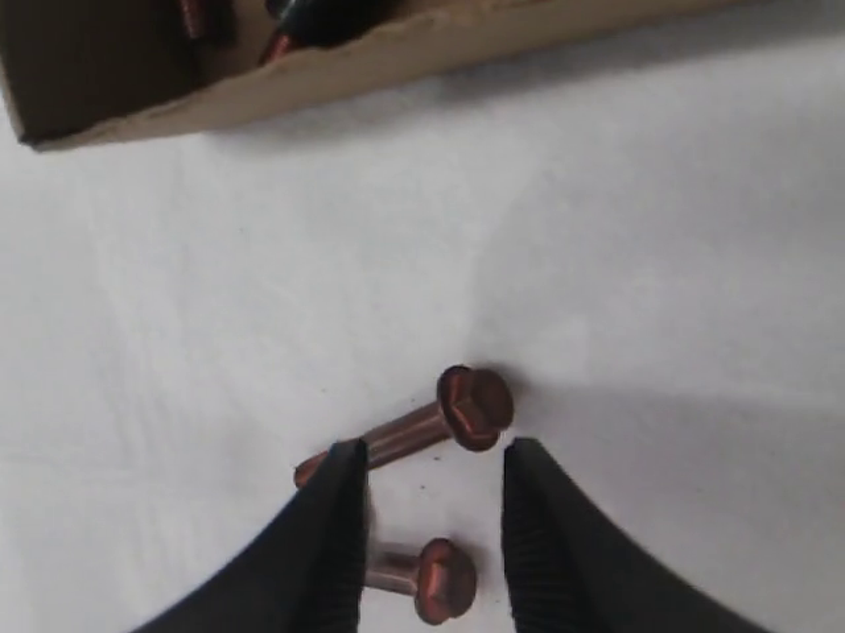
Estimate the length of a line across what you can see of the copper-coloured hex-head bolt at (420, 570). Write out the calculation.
Actual size ~ 2.7 cm
Endpoints: (391, 552), (472, 603)
Size in the image = sqrt((472 - 391)**2 + (603 - 552)**2) = 96 px
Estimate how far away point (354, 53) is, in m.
0.099
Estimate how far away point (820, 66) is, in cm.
11.1
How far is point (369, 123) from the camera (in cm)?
15.1
